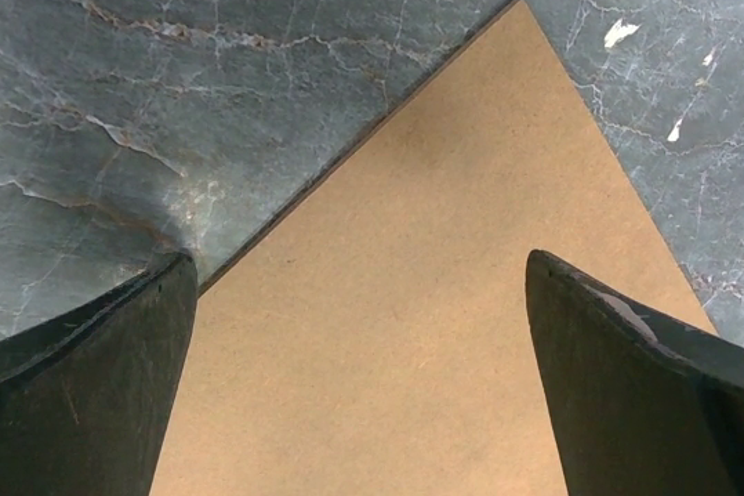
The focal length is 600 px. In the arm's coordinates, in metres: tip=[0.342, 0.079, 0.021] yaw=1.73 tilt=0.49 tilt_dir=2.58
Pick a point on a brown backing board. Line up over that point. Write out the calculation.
Brown backing board: at (363, 413)
Spot straight below the gripper: (337, 235)
Offset right in the image ≈ 0.008 m
Offset up in the image ≈ -0.077 m
Image right, in the arm's axes = (cos(yaw), sin(yaw)) = (cos(1.73), sin(1.73)) = (-0.159, 0.987)
Image up, in the arm's axes = (-sin(yaw), cos(yaw)) = (-0.987, -0.159)
Move = offset right · image right + offset up · image up = 0.008 · (-0.159, 0.987) + (-0.077) · (-0.987, -0.159) = (0.075, 0.020) m
Goal = tip + move = (0.342, 0.079) + (0.075, 0.020) = (0.417, 0.099) m
Length of the move = √(0.075² + 0.020²) = 0.078 m
Lined up to begin with (within 0.02 m)? 0.078 ≥ 0.02, so no
